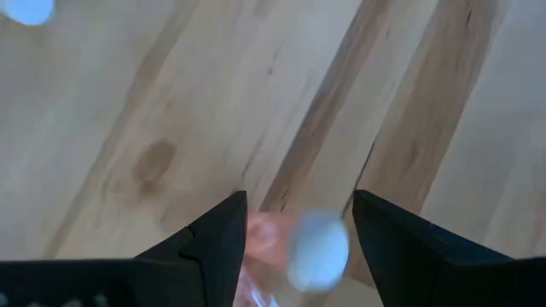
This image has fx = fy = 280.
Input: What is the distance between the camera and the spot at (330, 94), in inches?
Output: 6.6 in
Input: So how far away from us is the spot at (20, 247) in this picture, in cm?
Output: 14.7 cm
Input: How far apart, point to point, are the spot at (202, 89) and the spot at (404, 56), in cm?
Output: 12.6 cm
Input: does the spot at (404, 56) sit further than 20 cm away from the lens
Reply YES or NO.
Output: NO
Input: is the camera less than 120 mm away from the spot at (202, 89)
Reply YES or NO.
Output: NO
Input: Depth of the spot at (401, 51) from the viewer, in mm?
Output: 172 mm
